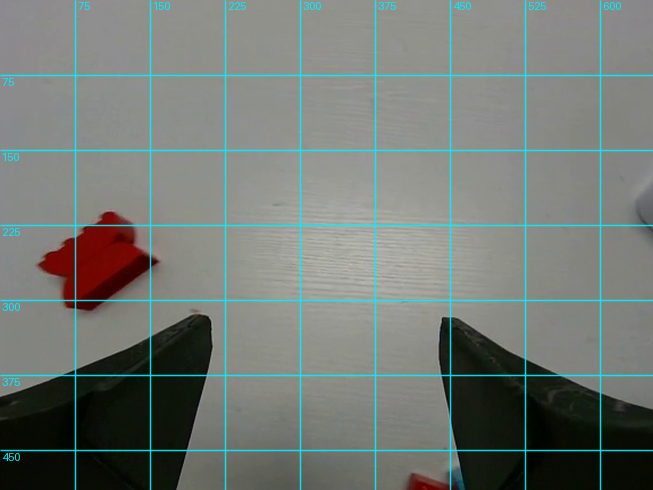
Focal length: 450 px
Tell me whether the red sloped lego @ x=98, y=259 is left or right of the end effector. left
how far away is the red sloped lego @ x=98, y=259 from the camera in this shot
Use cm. 30.5
